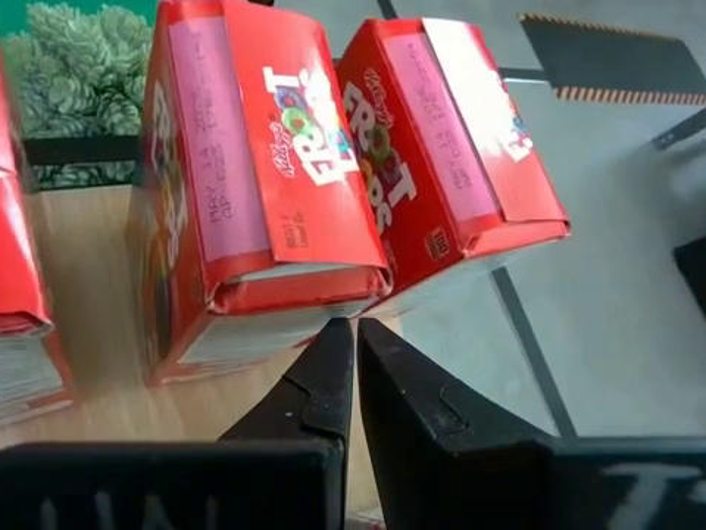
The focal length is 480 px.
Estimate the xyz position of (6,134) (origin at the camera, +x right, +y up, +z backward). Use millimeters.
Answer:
(-58, 22, -76)

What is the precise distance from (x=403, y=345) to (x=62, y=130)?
0.225 meters

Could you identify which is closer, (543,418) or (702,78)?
(543,418)

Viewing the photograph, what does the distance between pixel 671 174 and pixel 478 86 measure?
2.748 metres

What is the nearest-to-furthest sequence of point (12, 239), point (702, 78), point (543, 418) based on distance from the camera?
point (12, 239) < point (543, 418) < point (702, 78)

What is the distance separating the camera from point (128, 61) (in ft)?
0.792

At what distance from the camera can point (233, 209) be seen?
0.087 m

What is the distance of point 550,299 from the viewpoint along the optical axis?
1728 millimetres

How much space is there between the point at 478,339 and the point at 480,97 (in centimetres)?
146.3

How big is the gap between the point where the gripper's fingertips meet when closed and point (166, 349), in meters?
0.056

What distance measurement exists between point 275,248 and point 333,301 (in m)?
0.018

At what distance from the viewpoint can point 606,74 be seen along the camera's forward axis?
7.345ft

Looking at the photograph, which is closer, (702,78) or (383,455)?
(383,455)

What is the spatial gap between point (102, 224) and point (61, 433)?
83 millimetres

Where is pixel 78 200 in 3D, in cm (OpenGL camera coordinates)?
(-11.6, 2.7, -19.4)

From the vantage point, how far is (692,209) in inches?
93.29

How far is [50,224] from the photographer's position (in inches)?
7.32

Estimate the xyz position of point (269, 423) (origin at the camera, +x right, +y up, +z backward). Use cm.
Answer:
(-1.1, -2.0, -6.1)

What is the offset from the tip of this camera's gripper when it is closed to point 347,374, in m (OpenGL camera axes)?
(-0.004, 0.001, 0.032)

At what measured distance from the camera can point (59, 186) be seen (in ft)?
0.755

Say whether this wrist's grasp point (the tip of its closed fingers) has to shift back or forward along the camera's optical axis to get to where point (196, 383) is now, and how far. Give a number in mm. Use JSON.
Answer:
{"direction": "forward", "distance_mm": 81}

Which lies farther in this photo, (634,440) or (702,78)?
(702,78)

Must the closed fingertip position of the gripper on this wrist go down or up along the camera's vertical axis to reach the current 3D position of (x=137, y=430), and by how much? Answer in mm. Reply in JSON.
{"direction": "down", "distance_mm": 44}

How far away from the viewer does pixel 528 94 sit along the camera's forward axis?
2.011m

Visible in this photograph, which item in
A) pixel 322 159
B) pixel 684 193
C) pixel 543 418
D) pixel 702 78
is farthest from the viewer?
pixel 702 78

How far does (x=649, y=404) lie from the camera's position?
1755 mm

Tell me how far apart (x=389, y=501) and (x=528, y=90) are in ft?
7.186
